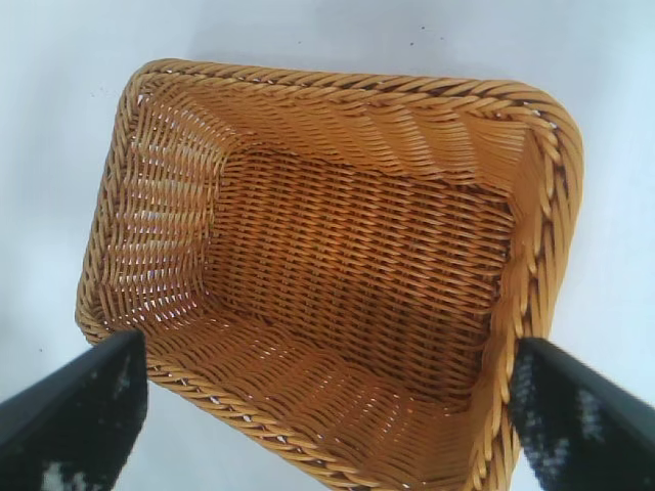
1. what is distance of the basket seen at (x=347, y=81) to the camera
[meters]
0.249
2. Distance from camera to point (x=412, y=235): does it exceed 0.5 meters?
no
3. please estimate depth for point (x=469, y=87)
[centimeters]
21.5
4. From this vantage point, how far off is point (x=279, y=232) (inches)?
14.3
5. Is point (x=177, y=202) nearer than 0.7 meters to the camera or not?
yes
